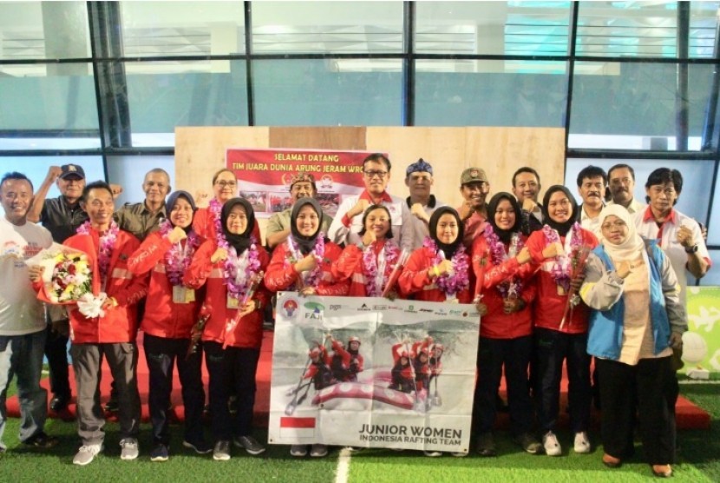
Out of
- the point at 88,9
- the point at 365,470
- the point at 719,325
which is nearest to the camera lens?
the point at 365,470

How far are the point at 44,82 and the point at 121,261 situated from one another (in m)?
4.73

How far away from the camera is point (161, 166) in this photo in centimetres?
711

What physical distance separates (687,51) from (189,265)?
21.6ft

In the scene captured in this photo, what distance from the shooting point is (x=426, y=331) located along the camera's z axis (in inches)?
143

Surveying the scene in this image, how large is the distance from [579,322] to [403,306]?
1.18m

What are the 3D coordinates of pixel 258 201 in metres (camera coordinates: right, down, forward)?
(-1.09, -0.43, 5.91)

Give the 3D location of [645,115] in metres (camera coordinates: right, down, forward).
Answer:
(3.63, -1.59, 7.04)

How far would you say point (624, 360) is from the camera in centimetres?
346

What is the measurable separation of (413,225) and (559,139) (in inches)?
95.6

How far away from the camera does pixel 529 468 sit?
141 inches

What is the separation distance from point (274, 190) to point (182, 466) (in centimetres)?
304

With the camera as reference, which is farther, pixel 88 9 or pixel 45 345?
pixel 88 9

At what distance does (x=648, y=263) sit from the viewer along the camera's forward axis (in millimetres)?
3484

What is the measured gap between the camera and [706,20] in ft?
22.4

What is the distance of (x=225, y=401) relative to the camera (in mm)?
3715

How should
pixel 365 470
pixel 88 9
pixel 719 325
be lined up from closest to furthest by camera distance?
pixel 365 470 < pixel 719 325 < pixel 88 9

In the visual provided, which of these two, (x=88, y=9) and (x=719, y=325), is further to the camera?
(x=88, y=9)

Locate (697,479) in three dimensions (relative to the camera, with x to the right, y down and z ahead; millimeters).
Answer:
(2114, 1494, 3475)

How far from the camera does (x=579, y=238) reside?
3.65m

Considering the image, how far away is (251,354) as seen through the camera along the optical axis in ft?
12.1

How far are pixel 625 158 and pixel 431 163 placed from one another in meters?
2.81

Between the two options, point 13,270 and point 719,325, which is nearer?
point 13,270
